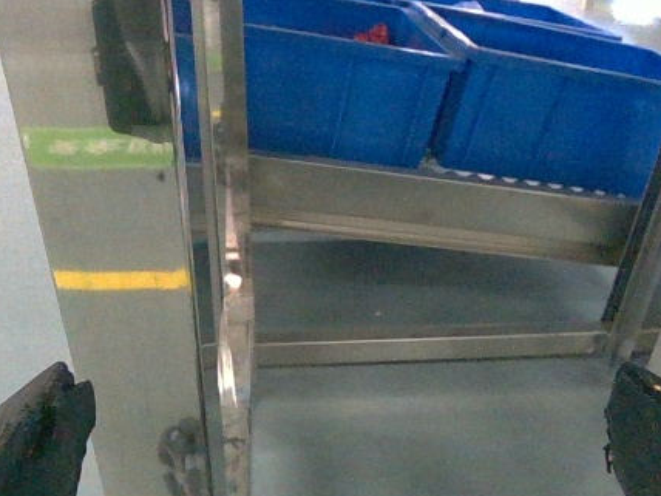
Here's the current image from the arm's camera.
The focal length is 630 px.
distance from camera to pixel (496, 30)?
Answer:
That's 111.7 cm.
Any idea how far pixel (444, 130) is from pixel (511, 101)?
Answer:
Around 9.5 cm.
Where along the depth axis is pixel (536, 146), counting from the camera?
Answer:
The depth is 88.7 cm.
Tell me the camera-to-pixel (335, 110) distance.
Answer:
81.9 cm.
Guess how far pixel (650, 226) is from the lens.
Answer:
Looks like 84.7 cm.
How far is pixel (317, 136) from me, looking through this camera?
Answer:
About 83.7 cm from the camera.
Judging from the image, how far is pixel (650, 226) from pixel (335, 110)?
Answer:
Roughly 44.4 cm in a straight line.
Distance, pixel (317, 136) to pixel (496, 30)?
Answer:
Around 48.0 cm, point to point.
